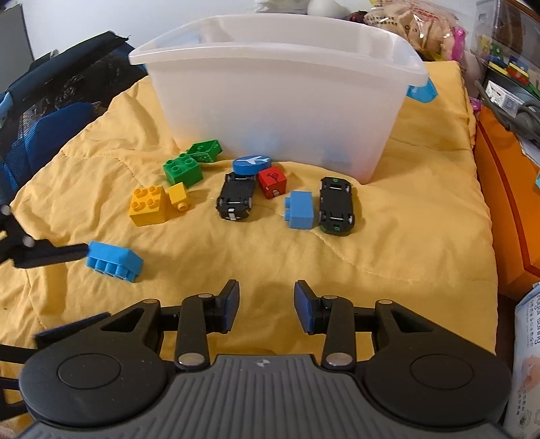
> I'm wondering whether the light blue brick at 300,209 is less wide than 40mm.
Yes.
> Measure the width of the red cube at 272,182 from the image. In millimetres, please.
26mm.
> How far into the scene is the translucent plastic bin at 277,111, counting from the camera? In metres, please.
0.205m.
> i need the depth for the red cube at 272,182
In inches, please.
8.8in.
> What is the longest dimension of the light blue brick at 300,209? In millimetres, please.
34mm.
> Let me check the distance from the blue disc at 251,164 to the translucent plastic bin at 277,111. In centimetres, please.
5.5cm.
